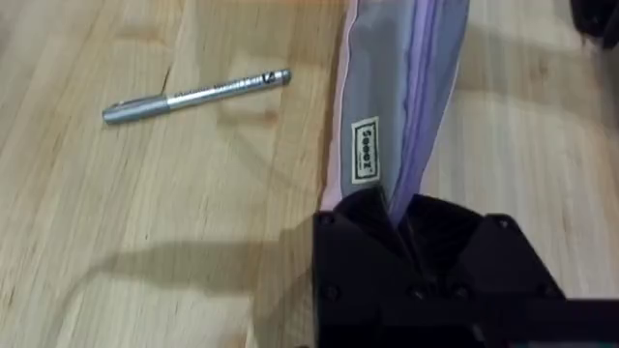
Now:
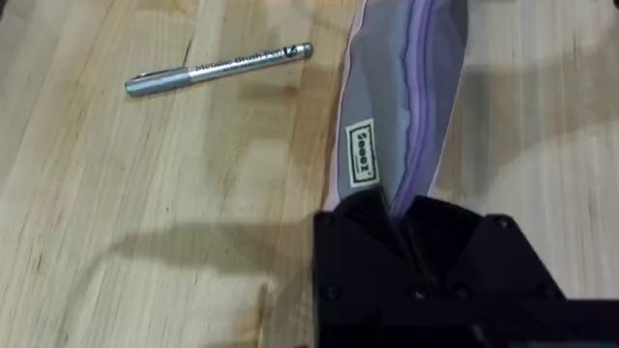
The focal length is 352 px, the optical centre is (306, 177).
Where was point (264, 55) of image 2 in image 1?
[243, 82]
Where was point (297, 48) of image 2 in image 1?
[275, 75]
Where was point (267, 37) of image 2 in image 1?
[245, 65]
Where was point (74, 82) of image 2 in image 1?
[51, 112]
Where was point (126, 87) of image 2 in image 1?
[103, 116]
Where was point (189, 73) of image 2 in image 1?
[167, 101]
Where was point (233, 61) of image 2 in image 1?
[212, 88]
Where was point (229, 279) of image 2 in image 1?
[210, 308]
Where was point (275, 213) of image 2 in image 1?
[256, 237]
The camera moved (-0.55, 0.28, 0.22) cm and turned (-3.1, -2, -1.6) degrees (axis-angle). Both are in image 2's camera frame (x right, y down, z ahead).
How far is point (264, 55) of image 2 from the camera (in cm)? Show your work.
Match in image 1: (243, 82)
Lens distortion: small
With the camera's turn undone = (243, 82) rotated by (3.1, 2, 1.6) degrees = (258, 60)
Disparity in x = 258 − 264 = -6 px, too small to triangulate
Depth by eye ≈ 27.6 cm
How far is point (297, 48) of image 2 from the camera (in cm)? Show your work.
Match in image 1: (275, 75)
Lens distortion: small
With the camera's turn undone = (275, 75) rotated by (3.1, 2, 1.6) degrees = (290, 54)
Disparity in x = 290 − 297 = -7 px, too small to triangulate
Depth by eye ≈ 27.8 cm
